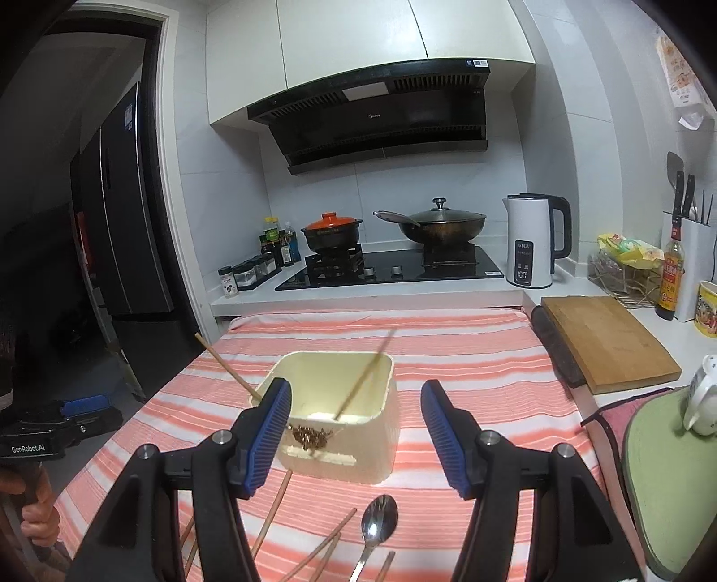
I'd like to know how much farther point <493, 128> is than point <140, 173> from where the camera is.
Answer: 0.184 m.
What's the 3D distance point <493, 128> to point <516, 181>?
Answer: 0.262 m.
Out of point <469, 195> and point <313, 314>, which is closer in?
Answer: Point <313, 314>.
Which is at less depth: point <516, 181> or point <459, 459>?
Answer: Point <459, 459>.
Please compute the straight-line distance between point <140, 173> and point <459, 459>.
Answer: 1.219 m.
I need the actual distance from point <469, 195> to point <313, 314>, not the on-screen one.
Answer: 0.868 m.
